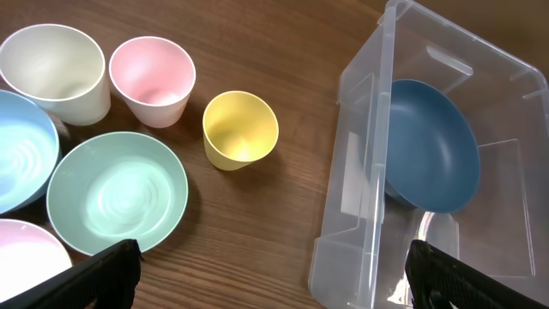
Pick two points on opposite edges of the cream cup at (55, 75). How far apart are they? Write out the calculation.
True size ≈ 7.6 cm
Endpoints: (37, 104), (84, 33)
Size in pixels = √((84 - 37)² + (104 - 33)²) = 85 px
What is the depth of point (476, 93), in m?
0.45
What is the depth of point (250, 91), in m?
0.39
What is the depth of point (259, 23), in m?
0.43
